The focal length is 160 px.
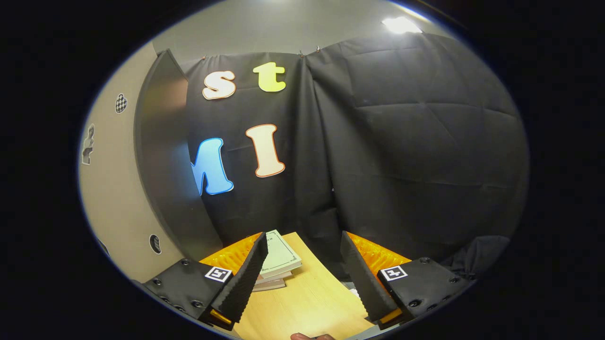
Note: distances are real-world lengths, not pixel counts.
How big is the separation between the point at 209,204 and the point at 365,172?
0.779 metres

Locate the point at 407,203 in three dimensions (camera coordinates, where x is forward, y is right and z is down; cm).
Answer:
(50.0, 42.5, 14.1)

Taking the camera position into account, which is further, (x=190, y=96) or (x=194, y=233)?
(x=190, y=96)

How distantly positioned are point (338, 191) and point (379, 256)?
667mm

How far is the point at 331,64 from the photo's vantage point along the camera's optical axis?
65.0 centimetres

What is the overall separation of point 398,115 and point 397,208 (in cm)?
43.2

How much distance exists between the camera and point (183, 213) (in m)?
0.304

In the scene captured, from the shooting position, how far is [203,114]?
0.590 metres

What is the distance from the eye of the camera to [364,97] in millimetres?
564

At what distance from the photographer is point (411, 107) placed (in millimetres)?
426

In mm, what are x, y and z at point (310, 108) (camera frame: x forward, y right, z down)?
(800, 43, -429)

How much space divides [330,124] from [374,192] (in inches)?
17.14

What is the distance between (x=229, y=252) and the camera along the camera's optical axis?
0.098 meters

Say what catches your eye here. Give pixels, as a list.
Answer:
- light wooden table (307, 302)

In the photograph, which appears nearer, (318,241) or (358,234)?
(358,234)

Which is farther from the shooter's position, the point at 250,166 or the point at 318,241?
the point at 318,241

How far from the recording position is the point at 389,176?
0.549m

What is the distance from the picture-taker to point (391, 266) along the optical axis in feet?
0.242
